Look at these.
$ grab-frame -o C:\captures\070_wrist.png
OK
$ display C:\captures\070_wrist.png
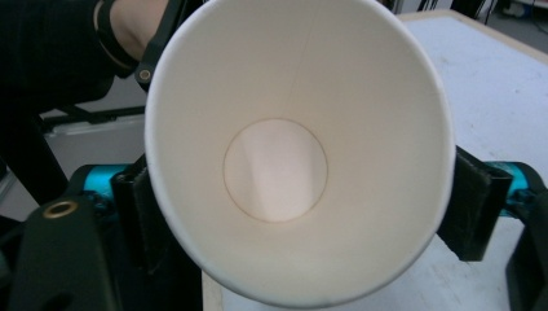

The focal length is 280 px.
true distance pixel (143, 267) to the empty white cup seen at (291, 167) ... 5.7 cm
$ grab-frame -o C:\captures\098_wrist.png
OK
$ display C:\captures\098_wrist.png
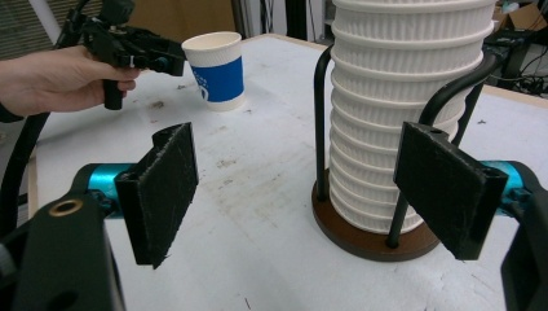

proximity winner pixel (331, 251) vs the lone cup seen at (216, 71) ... pixel (331, 251)
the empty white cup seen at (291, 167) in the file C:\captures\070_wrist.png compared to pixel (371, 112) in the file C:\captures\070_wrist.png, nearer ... pixel (371, 112) in the file C:\captures\070_wrist.png
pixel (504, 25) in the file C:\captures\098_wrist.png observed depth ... 194.3 cm
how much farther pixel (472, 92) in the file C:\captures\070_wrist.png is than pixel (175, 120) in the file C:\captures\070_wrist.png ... 31.0 cm
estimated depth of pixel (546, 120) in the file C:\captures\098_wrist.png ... 30.9 cm
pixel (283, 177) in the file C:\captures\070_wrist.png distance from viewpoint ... 10.4 cm
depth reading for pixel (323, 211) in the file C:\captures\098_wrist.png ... 22.3 cm
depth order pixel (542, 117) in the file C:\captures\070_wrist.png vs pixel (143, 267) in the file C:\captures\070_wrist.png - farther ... pixel (542, 117) in the file C:\captures\070_wrist.png
